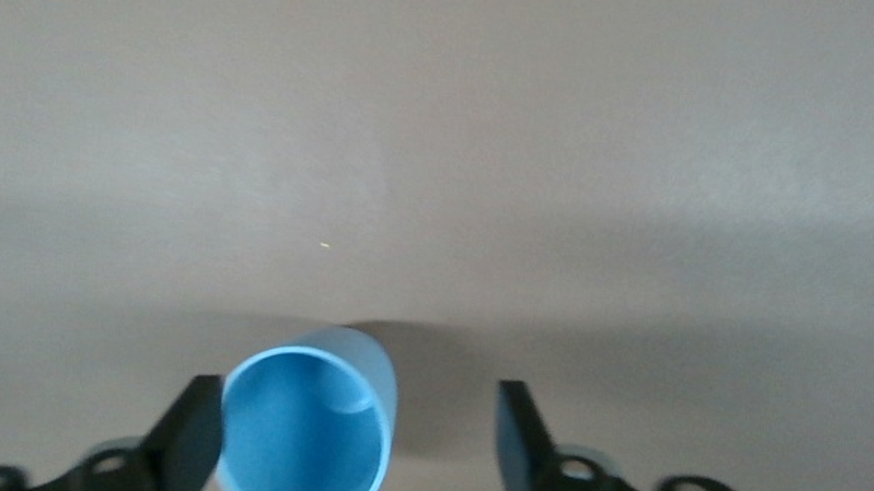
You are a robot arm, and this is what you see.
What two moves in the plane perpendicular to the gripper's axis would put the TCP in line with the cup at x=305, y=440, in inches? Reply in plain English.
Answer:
To line the gripper up with the cup at x=305, y=440 in its own frame, it should move 1.5 in to the left and 3.1 in down.
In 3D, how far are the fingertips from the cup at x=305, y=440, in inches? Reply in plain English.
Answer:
The cup at x=305, y=440 is located 6.6 in from the end effector's fingertips.
